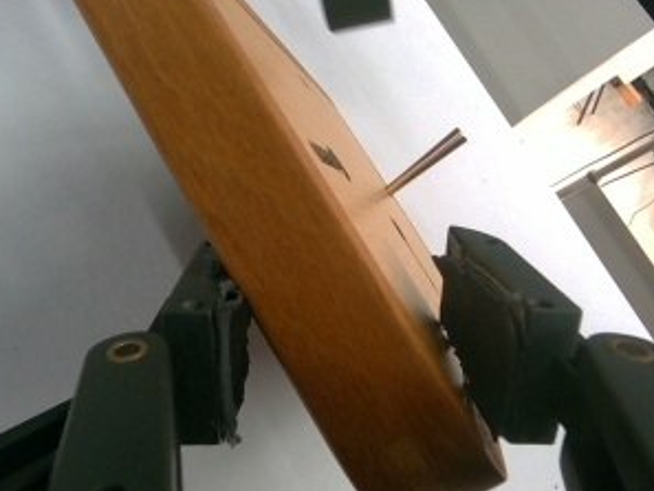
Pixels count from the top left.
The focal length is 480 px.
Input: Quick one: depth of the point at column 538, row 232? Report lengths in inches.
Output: 15.4
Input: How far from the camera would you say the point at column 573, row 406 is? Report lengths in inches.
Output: 2.7
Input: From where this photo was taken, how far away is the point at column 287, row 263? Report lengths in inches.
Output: 2.9
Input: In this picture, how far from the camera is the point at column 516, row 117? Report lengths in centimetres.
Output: 169.5
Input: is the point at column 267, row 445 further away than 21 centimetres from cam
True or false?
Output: False.
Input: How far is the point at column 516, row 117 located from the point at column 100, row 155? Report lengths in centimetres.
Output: 175.2
